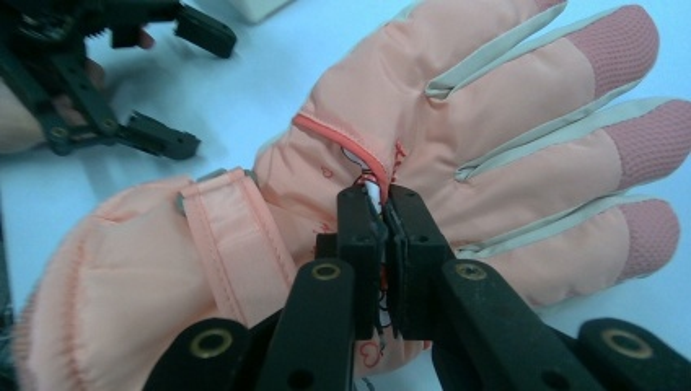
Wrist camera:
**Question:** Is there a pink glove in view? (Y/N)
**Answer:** Y

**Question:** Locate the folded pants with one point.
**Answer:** can't see any folded pants

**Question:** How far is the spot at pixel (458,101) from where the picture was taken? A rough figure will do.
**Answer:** 12 cm

